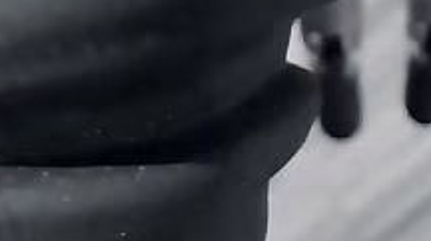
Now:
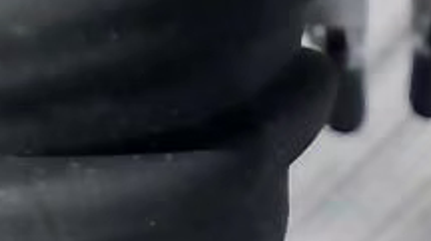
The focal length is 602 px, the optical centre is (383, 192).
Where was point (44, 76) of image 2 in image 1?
on the gripper
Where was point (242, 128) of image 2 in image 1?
on the gripper
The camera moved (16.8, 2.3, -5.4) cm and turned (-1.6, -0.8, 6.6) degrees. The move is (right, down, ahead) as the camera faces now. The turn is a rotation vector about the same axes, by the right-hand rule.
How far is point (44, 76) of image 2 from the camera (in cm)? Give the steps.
In image 1: it moves with the camera, so can't triangulate
Depth by eye ≈ 5.1 cm
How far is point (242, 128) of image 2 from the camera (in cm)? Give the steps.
In image 1: it moves with the camera, so can't triangulate
Depth by eye ≈ 6.5 cm
